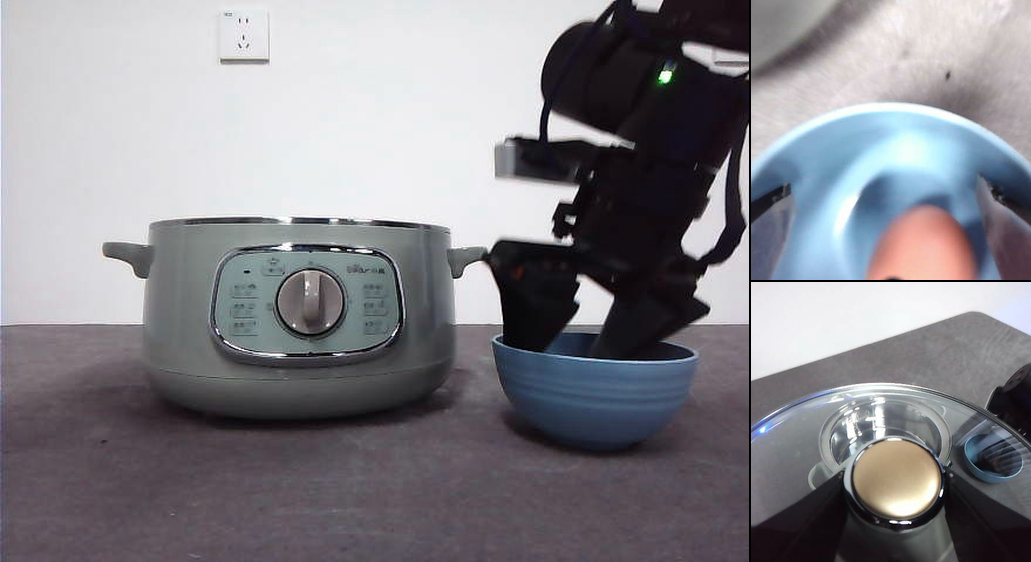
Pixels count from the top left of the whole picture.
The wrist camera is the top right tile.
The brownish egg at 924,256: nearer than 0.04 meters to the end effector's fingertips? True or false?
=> true
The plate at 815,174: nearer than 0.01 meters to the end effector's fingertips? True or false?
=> false
